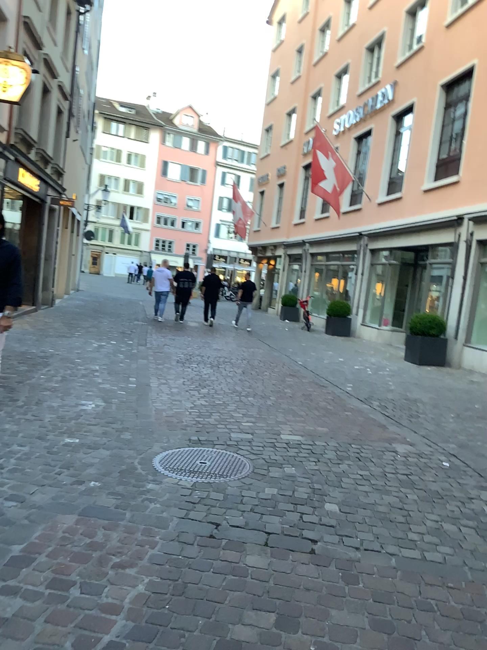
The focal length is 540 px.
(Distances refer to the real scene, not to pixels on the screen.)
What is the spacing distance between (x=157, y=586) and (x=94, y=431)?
2.17 metres

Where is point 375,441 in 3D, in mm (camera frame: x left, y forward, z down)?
(-1187, 4840, 1107)

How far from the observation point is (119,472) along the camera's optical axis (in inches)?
141

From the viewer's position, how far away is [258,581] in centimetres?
241

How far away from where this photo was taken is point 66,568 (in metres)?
2.35

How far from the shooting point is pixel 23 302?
448cm

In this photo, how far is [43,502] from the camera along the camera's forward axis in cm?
301

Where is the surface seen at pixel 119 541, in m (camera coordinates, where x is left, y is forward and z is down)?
(0.60, 2.65, 1.09)

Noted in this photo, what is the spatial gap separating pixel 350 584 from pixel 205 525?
827mm

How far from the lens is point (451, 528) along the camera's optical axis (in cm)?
324

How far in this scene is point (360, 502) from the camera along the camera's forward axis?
3.46 m

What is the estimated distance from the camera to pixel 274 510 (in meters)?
3.19

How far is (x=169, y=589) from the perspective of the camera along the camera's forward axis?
7.49 ft

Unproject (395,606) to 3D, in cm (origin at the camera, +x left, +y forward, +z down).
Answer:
(-66, 233, 124)
